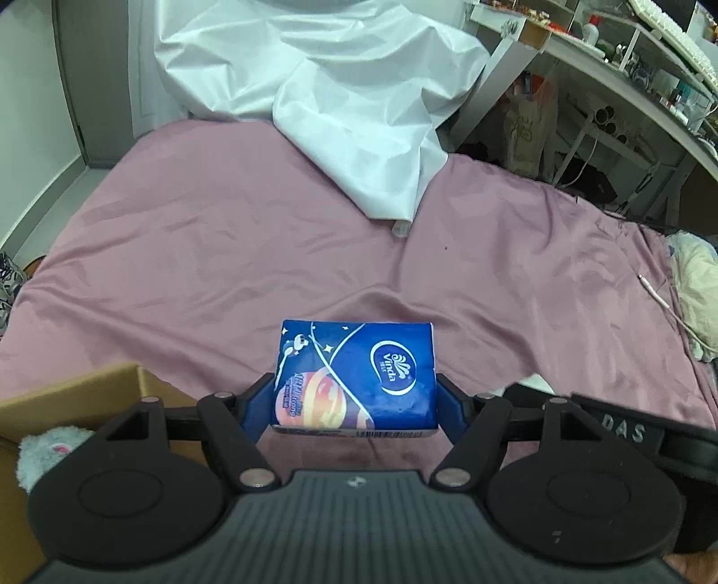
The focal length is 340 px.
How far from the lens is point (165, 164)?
33.9 cm

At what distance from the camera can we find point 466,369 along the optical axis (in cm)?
24.2

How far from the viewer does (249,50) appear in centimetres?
41.4

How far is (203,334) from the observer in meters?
0.233

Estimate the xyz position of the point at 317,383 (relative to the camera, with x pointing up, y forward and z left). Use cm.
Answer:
(-3.4, 13.1, 1.5)

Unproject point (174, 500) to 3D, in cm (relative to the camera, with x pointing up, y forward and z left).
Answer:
(-3.8, 4.8, 3.4)

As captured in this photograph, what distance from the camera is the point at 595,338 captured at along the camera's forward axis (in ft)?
0.906

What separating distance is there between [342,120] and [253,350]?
13.97 inches

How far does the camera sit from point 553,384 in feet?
0.770

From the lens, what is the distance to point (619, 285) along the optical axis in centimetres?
34.2

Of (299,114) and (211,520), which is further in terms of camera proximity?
(299,114)

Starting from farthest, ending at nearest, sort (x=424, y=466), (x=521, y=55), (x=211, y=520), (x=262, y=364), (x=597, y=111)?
(x=597, y=111)
(x=521, y=55)
(x=262, y=364)
(x=424, y=466)
(x=211, y=520)

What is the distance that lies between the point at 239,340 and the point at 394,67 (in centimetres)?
47.0

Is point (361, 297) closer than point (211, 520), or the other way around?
point (211, 520)

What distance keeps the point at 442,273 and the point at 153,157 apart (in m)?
0.380

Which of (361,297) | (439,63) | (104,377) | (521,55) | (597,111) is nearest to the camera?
(104,377)

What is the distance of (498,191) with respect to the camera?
37.4 cm

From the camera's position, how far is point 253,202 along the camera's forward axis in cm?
31.7

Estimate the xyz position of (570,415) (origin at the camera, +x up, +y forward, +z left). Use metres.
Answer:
(-0.034, 0.079, -0.063)

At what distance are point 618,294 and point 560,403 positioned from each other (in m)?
0.370

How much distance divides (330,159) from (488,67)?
314 mm

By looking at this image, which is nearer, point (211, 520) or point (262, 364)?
point (211, 520)

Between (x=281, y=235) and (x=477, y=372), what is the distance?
206 millimetres
